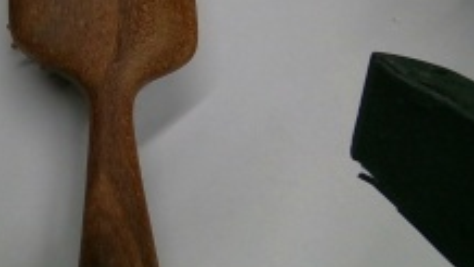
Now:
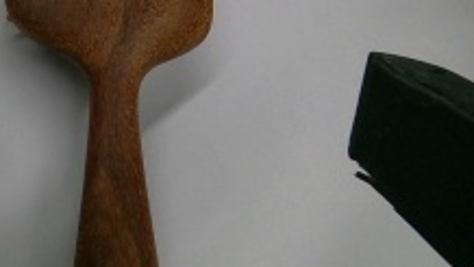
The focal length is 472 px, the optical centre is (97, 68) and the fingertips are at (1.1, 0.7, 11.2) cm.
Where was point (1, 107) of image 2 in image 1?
[6, 128]
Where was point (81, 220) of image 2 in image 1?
[84, 223]
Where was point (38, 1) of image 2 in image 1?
[39, 26]
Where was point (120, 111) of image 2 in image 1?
[117, 121]
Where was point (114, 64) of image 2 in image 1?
[109, 79]
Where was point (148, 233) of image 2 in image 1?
[148, 232]
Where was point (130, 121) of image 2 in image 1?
[126, 130]
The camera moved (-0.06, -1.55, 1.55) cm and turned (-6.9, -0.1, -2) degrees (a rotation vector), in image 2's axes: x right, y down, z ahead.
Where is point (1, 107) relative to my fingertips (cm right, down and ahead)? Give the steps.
In image 1: (6, 128)
Lens distortion: small
Without the rotation = (6, 128) rotated by (6.9, 0.1, 2) degrees = (7, 68)
Shift in y = 68 - 107 = -39 px
Pixels from centre = 68 - 68 = 0 px
Depth = (focal length * move down - pixels from centre * move ahead) / shift = (472 * (-1.55) - 0 * 1.55) / (-39) = (-731.6 - 0) / (-39) = -731.6 / (-39) = 18.8 cm
Right of the camera = (x - centre x) * depth / focal length = (1 - 97) * 18.8 / 472 = -3.8 cm
Down from the camera = (y - centre y) * depth / focal length = (107 - 68) * 18.8 / 472 = 1.6 cm
From the fingertips = (right, down, depth) - fingertips = (-3.8, 1.6, 18.8) - (1.1, 0.7, 11.2) = (-4.9, 0.9, 7.6) cm
If I closed now, would that point be between the fingertips? no
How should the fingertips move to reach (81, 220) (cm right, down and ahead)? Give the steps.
In image 1: (84, 223)
Lens distortion: small
Without the rotation = (84, 223) rotated by (6.9, 0.1, 2) degrees = (81, 162)
Shift in y = 162 - 220 = -58 px
Pixels from centre = 162 - 68 = 94 px
Depth = (focal length * move down - pixels from centre * move ahead) / shift = (472 * (-1.55) - 94 * 1.55) / (-58) = (-731.6 - 145.7) / (-58) = -877.3 / (-58) = 15.1 cm
Right of the camera = (x - centre x) * depth / focal length = (81 - 97) * 15.1 / 472 = -0.5 cm
Down from the camera = (y - centre y) * depth / focal length = (220 - 68) * 15.1 / 472 = 4.9 cm
From the fingertips = (right, down, depth) - fingertips = (-0.5, 4.9, 15.1) - (1.1, 0.7, 11.2) = (-1.6, 4.2, 3.9) cm
If I closed now, would that point be between the fingertips? no
